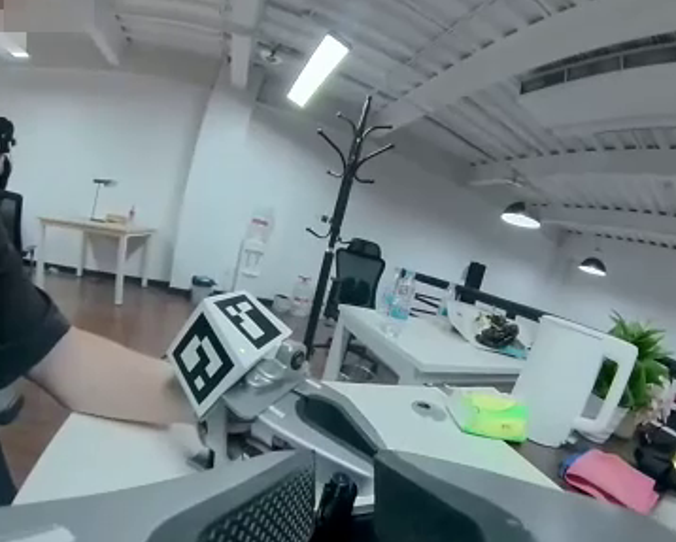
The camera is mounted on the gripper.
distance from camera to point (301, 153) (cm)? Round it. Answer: 343 cm.
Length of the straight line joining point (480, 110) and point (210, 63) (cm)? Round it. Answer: 302 cm.
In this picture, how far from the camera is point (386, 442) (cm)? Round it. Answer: 35 cm.
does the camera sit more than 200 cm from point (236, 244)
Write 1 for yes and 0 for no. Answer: 1
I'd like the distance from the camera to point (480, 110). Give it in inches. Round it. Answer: 108 in.
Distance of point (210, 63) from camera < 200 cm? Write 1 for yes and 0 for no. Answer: 0
